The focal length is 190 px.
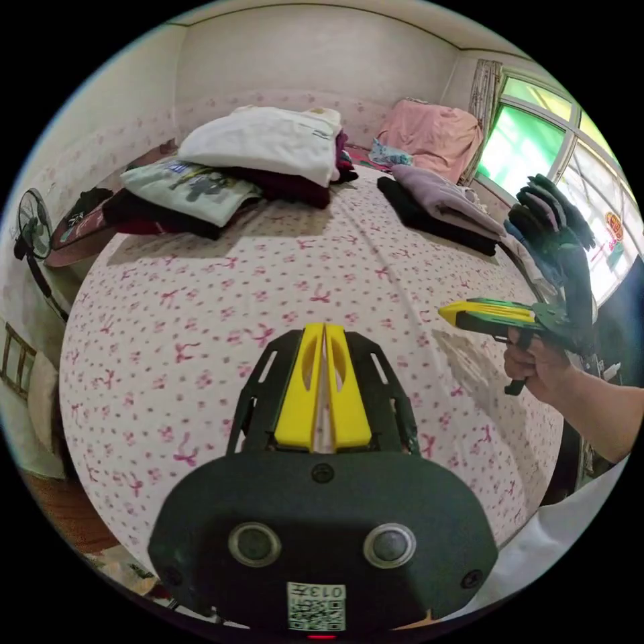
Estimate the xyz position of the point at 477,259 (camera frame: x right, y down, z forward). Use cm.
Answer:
(40.7, -17.6, 38.4)

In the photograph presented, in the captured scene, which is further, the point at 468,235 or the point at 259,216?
the point at 468,235

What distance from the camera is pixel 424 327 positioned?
23.0 cm

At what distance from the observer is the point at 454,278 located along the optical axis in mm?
306

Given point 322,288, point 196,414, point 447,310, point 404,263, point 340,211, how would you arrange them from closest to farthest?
point 196,414, point 447,310, point 322,288, point 404,263, point 340,211

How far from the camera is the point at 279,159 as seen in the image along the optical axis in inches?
8.30

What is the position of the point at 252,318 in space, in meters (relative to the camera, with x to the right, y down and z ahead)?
(-0.079, -0.008, 0.199)

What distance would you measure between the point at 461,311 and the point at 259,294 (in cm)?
23.2

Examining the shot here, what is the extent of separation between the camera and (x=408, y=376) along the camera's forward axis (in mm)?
190

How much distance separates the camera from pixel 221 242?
10.01 inches

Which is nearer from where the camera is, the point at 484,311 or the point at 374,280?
the point at 484,311

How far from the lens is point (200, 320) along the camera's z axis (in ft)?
0.611

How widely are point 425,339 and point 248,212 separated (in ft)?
1.215

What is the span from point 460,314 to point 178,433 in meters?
0.311

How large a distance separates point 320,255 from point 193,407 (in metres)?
0.249

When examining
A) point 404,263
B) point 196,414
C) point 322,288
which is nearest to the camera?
point 196,414

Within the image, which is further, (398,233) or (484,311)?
(398,233)

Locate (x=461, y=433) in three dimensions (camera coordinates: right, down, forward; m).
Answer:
(0.158, 0.123, 0.161)

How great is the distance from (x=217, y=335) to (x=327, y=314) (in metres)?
0.124

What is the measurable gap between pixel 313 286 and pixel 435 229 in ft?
1.177

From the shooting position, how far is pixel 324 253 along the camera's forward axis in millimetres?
272

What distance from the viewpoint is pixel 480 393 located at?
0.624 feet

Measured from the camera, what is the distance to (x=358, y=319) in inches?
8.61
